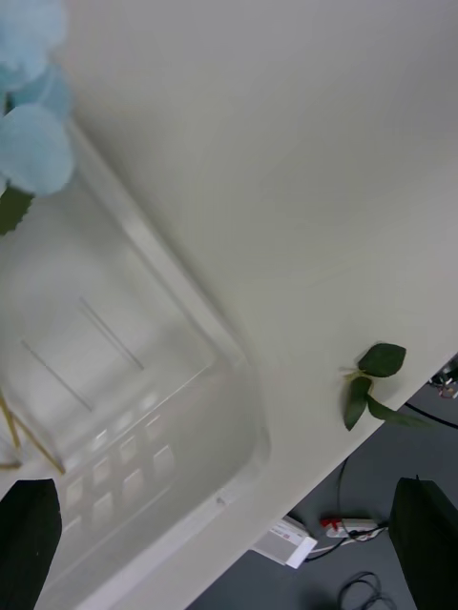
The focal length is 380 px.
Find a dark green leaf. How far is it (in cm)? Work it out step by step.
Position in the image: (381, 358)
Edge pixels: (364, 355), (401, 364)
Size in pixels = sqrt((401 - 364)^2 + (364 - 355)^2) = 38 px
Real size: about 3.8 cm
Distance from the camera = focal length * real size / size in pixels = 380 * 3.8 / 38 = 38.0 cm
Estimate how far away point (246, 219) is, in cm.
30.5
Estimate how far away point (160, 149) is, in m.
0.276
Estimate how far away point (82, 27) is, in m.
0.248
